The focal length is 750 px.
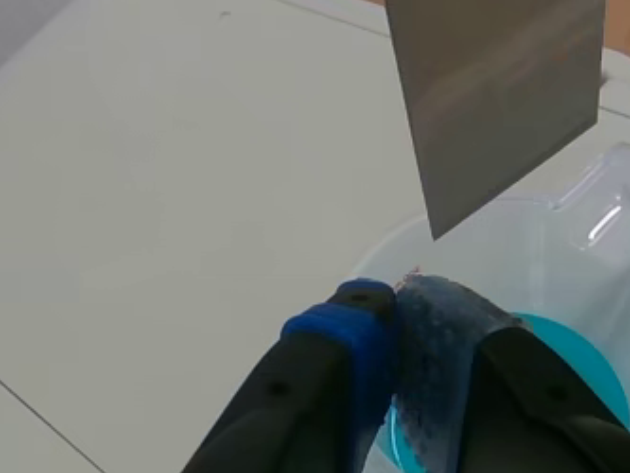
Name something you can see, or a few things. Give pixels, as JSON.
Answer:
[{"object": "beaker", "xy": [606, 350]}]

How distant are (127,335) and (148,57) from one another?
0.602ft

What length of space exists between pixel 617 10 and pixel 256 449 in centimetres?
68.5

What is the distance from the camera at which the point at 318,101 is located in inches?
15.20

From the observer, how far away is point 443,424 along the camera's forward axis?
0.10 meters

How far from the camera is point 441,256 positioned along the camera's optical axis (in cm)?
23.7

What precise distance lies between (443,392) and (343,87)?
30.0 cm

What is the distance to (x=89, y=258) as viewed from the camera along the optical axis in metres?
0.36

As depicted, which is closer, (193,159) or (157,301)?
(157,301)

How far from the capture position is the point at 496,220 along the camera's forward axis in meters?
0.23

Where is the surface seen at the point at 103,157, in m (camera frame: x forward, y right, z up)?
(0.400, -0.112, 0.041)

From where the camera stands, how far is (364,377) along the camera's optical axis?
4.20 inches

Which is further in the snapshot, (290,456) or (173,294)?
(173,294)

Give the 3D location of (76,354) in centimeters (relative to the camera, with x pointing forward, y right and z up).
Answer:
(33.2, -10.7, -5.3)

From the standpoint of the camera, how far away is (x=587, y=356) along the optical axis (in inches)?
9.56

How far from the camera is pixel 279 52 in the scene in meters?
0.41

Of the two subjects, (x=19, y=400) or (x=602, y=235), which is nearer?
(x=602, y=235)

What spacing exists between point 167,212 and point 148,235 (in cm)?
1.5
